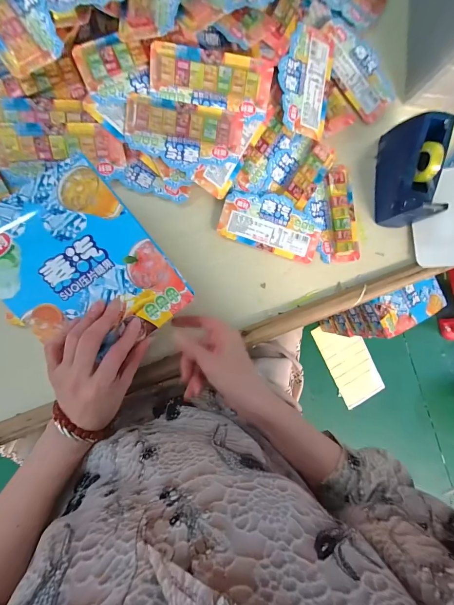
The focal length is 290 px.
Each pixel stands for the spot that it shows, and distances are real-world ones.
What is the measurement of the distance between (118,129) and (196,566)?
0.43 m

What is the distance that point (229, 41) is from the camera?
14.32 inches

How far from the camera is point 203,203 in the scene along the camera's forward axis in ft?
1.36

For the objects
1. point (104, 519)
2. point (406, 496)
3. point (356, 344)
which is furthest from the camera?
point (356, 344)

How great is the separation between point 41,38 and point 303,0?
13.38 inches

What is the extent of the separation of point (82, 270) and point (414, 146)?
0.45 m

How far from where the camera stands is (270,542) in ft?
0.57

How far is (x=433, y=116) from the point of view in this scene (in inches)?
14.58

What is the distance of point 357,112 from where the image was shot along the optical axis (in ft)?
1.46

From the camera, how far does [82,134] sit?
36.3 cm

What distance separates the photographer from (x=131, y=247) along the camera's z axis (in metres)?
0.31

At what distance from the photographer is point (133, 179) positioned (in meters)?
0.40

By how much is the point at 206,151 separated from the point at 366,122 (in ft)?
0.86

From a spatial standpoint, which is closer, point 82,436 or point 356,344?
point 82,436

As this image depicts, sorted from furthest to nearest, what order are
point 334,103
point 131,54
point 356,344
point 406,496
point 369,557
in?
point 356,344 → point 334,103 → point 131,54 → point 406,496 → point 369,557

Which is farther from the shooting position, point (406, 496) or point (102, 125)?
point (102, 125)

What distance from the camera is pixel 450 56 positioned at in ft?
1.24

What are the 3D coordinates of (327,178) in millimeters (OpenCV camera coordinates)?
(150, -187, 441)

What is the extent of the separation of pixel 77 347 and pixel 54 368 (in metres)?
0.04

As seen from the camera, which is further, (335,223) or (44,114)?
(335,223)

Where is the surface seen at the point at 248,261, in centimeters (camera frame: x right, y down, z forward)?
(3.1, -6.0, 42.7)

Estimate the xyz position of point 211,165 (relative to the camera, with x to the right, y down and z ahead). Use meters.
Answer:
(-0.021, -0.181, 0.388)

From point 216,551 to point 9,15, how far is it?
0.51 m
